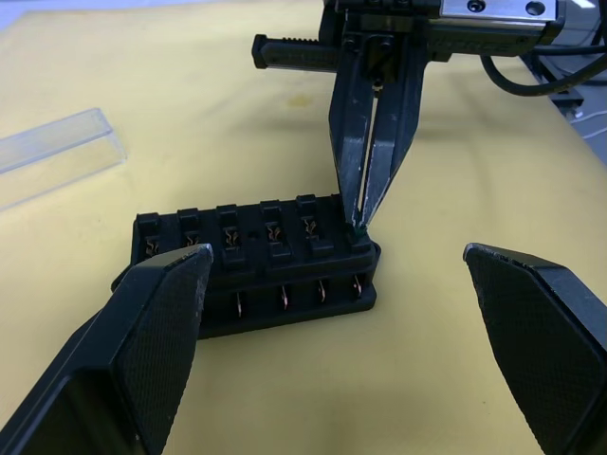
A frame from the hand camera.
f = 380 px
* **nearest pick (the spot at column 494, row 38, the spot at column 592, row 332):** spot at column 592, row 332
* **nearest pick (the spot at column 135, row 320, the fuse box at column 257, row 261):** spot at column 135, row 320
* **nearest pick (the spot at column 395, row 104, the spot at column 232, row 115):** spot at column 395, row 104
* **camera depth of the spot at column 340, row 319 (inches):** 5.8
* **range to the spot at column 197, row 228 (inches):** 5.5
* **d(the spot at column 592, row 332, the spot at column 232, row 115) (inches):** 9.2
